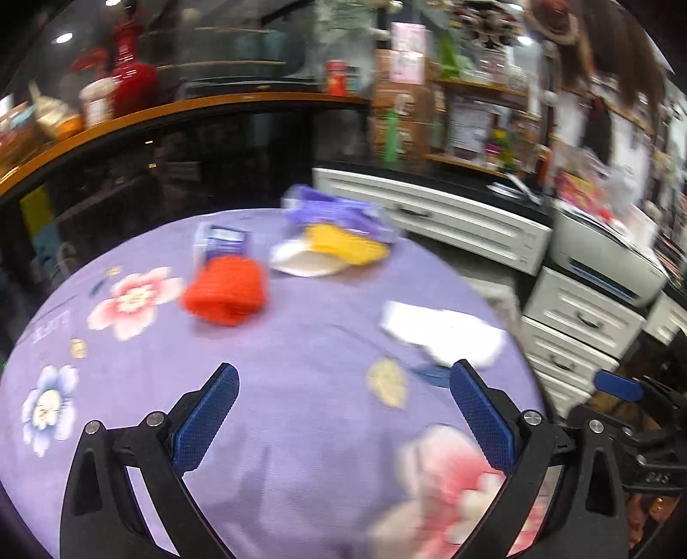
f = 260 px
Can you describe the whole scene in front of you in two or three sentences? I'm looking at a rounded table covered with a purple, flower-patterned cloth, with a red fabric item, a white cloth-like item, a small blue and white item, and a pile of purple, yellow and white things on it. Behind it are a curved dark counter with a wooden edge, white drawers with dark handles, and cluttered shelves. My gripper's two dark jaws with blue pads are at the bottom of the view.
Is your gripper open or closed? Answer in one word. Open
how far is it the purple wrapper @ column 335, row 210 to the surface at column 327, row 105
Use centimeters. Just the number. 89.4
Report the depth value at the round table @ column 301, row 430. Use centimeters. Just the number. 16.7
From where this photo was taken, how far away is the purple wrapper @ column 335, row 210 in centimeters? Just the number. 33.2
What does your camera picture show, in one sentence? It shows my gripper in front of a purple floral-covered table with a few colourful items on it, in a cluttered room with shelves and white drawers.
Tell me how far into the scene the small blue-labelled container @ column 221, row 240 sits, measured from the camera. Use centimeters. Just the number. 26.6
